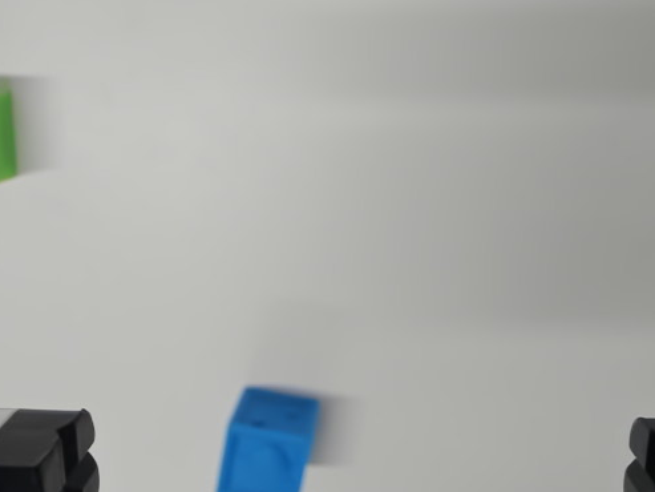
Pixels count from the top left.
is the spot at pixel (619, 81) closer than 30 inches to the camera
Yes.
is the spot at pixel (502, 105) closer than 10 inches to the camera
No.
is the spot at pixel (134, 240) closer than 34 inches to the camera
Yes.
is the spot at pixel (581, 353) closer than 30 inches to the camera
Yes.
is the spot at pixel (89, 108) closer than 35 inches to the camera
Yes.
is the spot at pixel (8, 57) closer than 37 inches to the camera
Yes.
